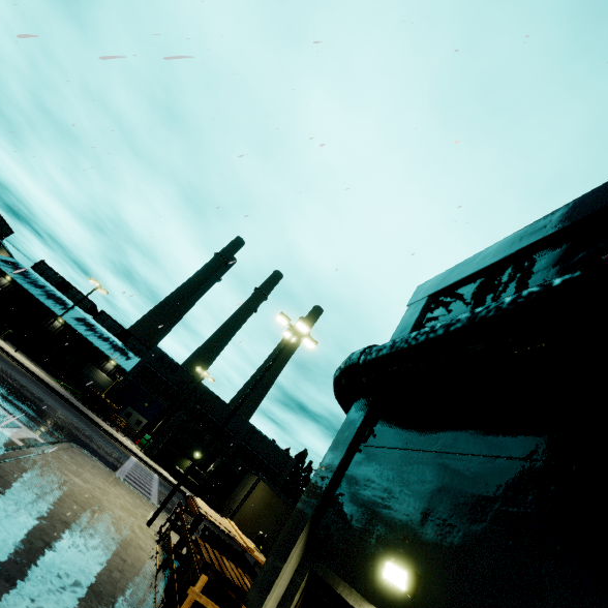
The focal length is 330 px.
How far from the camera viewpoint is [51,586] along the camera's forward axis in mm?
5124

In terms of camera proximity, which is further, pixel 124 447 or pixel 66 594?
pixel 124 447

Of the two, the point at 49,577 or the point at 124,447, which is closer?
the point at 49,577

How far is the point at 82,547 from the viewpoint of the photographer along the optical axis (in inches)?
274

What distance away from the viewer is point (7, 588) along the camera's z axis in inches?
175

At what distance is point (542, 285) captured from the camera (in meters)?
4.30

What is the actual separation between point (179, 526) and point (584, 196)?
1578 cm

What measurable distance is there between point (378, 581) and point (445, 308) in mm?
6428

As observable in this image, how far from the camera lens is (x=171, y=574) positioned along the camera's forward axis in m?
7.54

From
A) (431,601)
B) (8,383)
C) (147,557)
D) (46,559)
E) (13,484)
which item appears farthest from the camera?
(8,383)

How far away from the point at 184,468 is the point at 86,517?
28.6m

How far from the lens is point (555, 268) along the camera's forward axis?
654cm

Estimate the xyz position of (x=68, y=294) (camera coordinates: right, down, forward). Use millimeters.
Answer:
(-37012, -1491, 51334)

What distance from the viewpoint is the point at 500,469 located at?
14.5ft

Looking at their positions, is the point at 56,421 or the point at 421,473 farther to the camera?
the point at 56,421

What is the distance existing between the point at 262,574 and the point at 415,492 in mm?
3945

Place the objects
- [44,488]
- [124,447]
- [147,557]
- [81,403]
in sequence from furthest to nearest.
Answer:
[81,403]
[124,447]
[147,557]
[44,488]

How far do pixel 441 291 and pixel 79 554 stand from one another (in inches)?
420

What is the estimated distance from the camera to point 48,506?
7532 millimetres

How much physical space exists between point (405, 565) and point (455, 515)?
0.98m

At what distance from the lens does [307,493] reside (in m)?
7.62

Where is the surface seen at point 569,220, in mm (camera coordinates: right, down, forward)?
(5390, -1686, 6843)

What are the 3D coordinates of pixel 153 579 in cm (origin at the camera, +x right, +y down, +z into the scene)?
(-374, 685, 811)
